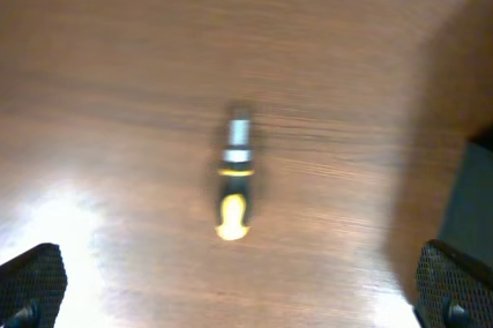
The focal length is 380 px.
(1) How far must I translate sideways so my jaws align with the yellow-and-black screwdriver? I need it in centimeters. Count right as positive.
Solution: -0.6
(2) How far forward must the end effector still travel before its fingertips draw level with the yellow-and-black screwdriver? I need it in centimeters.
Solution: 20.6
